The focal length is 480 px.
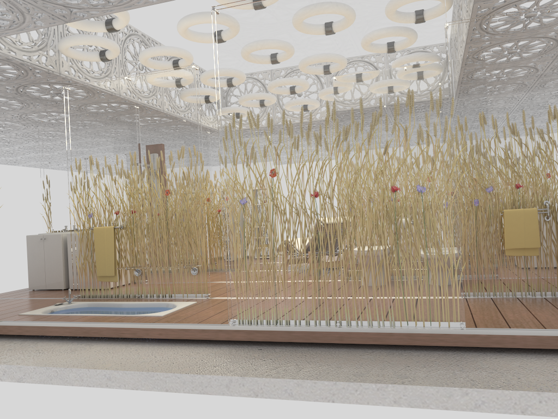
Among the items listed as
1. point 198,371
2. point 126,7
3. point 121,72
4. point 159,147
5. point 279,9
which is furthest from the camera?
point 121,72

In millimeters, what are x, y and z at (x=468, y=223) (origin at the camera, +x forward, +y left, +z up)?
(4526, -1774, -130)

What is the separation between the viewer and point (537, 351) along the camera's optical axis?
11.0 ft

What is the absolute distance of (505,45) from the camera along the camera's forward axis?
4425 millimetres

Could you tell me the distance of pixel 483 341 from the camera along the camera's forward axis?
3.35m

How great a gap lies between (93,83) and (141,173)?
1280 millimetres

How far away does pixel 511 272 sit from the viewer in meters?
4.42

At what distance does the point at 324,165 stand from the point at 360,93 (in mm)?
589

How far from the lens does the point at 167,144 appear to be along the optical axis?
550 centimetres

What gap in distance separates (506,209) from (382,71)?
181 cm

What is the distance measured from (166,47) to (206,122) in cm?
207

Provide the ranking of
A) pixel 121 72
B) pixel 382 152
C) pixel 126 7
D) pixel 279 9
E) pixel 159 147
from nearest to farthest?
pixel 382 152
pixel 279 9
pixel 126 7
pixel 159 147
pixel 121 72

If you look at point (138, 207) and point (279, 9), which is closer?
point (279, 9)

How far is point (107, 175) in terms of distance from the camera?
5747 millimetres

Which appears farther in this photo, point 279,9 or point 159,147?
point 159,147

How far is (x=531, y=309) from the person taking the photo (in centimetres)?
390

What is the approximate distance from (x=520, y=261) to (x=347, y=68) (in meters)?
2.40

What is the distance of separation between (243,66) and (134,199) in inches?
97.5

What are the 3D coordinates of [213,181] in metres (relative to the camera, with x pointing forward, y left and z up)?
(8.06, 1.09, 0.46)

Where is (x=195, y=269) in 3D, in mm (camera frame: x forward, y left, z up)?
(5384, 926, -671)

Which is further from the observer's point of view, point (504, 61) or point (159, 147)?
point (159, 147)

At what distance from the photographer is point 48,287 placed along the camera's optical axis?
22.5 ft

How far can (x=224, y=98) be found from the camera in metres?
3.92
